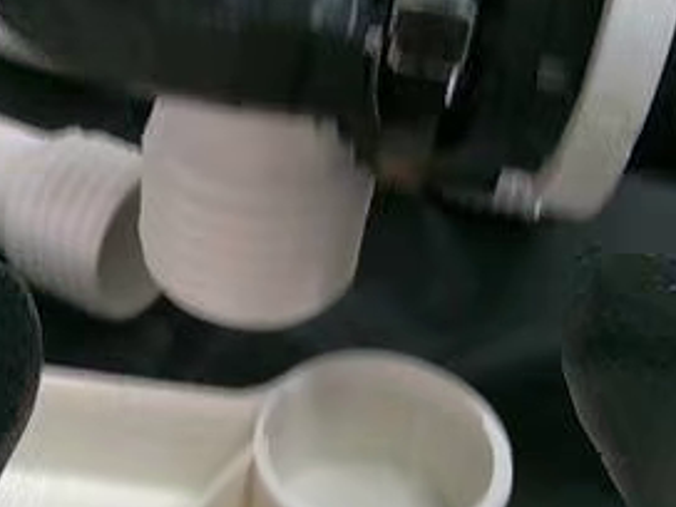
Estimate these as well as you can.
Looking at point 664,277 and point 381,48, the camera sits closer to point 664,277.
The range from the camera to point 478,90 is 6 inches.
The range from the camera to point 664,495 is 3 inches.
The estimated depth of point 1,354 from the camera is 3 inches.
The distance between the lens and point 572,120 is 6 inches.
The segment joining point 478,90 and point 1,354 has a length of 3 inches.
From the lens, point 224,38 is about 5 inches away.
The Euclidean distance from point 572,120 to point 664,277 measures 2 inches.
